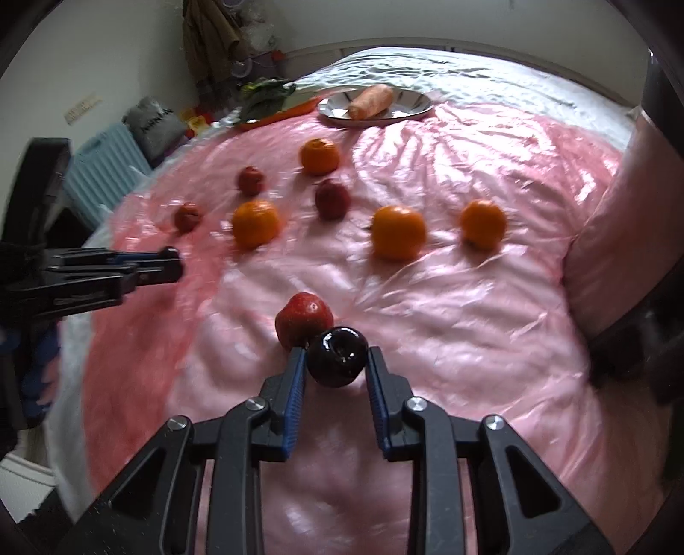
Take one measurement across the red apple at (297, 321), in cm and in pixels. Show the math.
Actual size ≈ 3.2 cm
Edges: (277, 337), (324, 302)
Size in pixels = √((324 − 277)² + (337 − 302)²) = 59 px
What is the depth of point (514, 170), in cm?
20.4
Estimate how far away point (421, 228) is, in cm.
16.5
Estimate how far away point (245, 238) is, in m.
0.21
